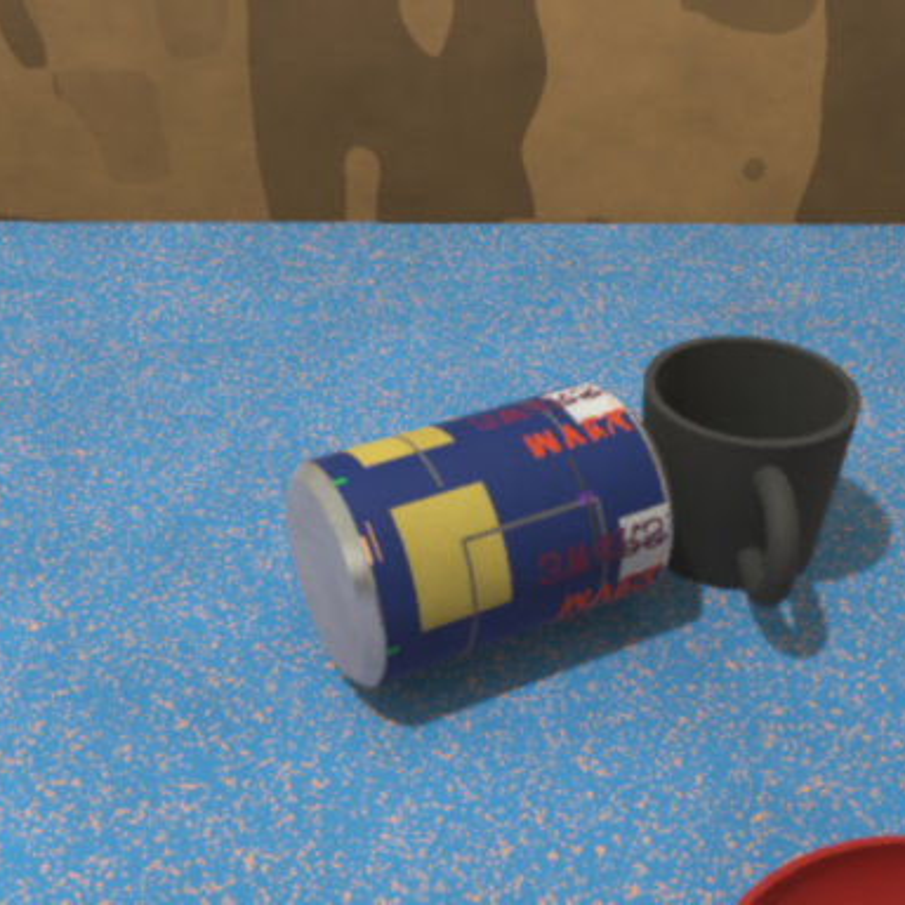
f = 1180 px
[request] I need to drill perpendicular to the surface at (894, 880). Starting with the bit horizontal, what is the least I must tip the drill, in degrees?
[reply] about 33°
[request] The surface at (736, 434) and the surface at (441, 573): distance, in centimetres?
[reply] about 16.3 centimeters
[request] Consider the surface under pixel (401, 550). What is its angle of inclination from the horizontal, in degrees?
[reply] about 47°
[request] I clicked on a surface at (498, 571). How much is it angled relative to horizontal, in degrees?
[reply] about 71°
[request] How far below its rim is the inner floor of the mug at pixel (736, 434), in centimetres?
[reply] about 6.1 centimeters
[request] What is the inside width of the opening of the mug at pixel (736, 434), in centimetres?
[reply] about 6.6 centimeters
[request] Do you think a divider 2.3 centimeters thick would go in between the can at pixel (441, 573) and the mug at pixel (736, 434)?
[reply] no
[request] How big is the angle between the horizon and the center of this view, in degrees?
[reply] about 35°
